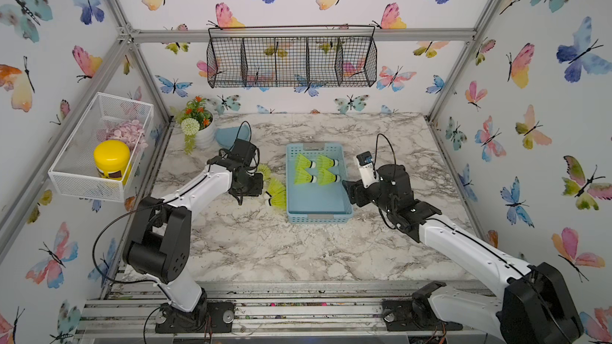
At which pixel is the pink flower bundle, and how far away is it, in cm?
(131, 132), 70.4 cm
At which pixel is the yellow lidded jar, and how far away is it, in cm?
(112, 157), 64.2 cm
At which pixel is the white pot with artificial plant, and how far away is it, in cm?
(196, 121), 102.5 cm
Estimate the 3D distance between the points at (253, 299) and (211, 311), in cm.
11.9
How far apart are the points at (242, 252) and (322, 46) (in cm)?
73.1
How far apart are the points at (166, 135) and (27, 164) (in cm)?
63.2
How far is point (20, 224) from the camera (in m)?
0.531
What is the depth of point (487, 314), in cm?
49.7
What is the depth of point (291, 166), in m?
1.069
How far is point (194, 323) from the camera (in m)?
0.680
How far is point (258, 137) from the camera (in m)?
1.167
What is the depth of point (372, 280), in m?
0.821
